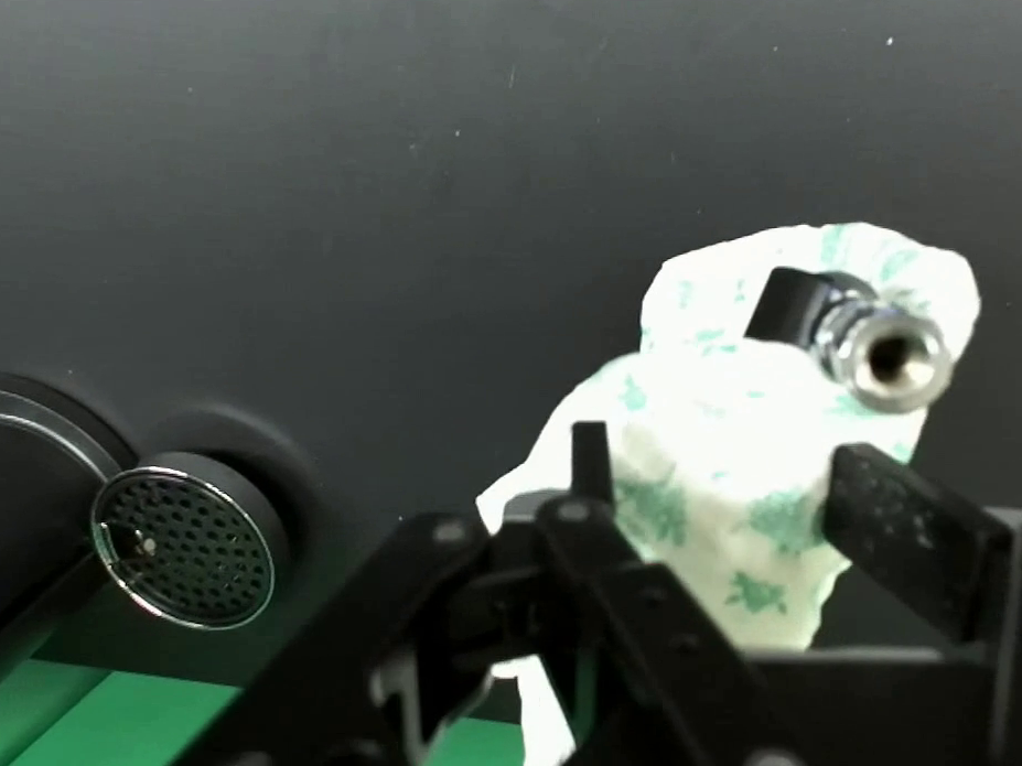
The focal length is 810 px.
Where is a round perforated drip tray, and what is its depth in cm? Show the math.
Pixel: (190, 536)
Edges: (123, 473), (262, 611)
Span in pixels = sqrt((262 - 123)^2 + (611 - 473)^2) = 196 px
Actual span: about 8.8 cm
Distance from the camera = focal length * actual span / span in pixels = 810 * 8.8 / 196 = 36.4 cm
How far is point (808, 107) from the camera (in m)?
0.279
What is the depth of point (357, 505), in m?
0.386
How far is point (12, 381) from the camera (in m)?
0.385
